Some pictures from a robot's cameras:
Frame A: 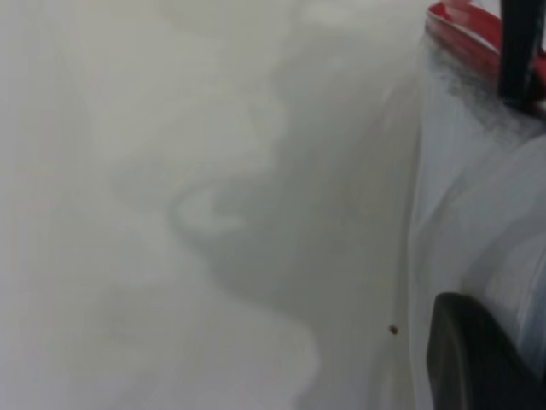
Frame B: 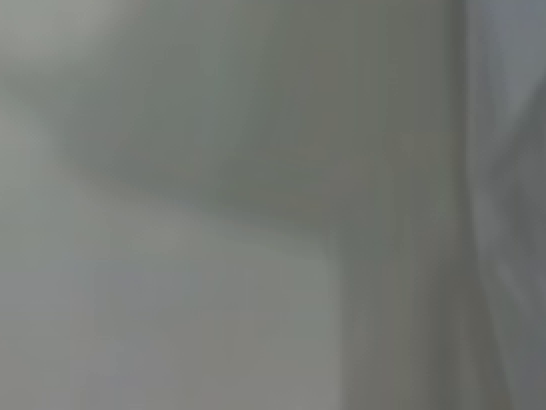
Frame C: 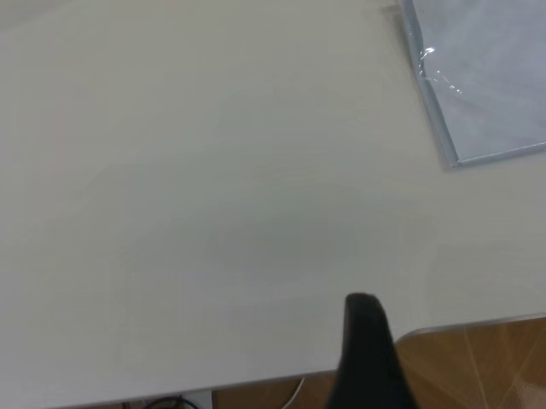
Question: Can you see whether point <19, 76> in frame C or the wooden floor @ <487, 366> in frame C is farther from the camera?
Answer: The wooden floor @ <487, 366> in frame C.

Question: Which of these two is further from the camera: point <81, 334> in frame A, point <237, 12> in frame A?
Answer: Point <237, 12> in frame A.

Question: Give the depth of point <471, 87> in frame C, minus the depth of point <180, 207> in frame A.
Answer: 257 mm.

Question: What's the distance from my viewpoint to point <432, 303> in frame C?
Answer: 466 mm.

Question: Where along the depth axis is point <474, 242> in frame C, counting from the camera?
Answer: 490 mm.

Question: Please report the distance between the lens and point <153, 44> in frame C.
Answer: 616 mm.

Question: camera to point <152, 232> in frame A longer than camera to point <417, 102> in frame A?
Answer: No.

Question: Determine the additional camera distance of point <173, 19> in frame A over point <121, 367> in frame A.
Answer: 123 mm.

